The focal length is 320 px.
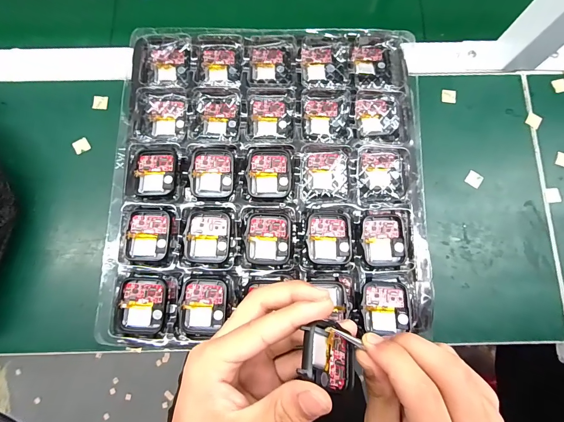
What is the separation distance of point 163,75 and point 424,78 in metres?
0.292

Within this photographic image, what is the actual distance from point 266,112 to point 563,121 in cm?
34.1

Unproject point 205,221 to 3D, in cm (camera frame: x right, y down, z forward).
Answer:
(-6.5, 0.9, 26.9)

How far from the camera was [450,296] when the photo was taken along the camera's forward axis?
327 millimetres

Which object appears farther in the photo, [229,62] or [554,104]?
[554,104]

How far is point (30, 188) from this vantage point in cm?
34.3

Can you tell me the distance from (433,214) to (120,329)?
0.318 meters

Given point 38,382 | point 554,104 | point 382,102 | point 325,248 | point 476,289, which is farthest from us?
point 38,382

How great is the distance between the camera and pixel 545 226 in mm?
338

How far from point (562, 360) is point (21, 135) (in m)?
0.778

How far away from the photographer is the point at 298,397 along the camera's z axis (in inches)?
6.48

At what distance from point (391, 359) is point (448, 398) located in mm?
34

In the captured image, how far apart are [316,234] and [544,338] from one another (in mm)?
265

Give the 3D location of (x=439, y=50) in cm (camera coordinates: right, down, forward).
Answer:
(18.6, -19.0, 37.4)

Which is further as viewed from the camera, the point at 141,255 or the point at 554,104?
the point at 554,104

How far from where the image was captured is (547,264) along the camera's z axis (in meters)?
0.332

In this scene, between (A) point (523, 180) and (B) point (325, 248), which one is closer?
(B) point (325, 248)

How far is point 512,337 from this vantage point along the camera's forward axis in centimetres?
31.6

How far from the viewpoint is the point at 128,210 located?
0.270m

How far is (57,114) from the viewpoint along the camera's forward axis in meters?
0.364

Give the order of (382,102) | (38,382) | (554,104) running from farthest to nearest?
1. (38,382)
2. (554,104)
3. (382,102)

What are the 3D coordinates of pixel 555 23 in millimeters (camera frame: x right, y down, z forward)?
(258, -178, 300)

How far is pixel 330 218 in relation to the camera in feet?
0.877
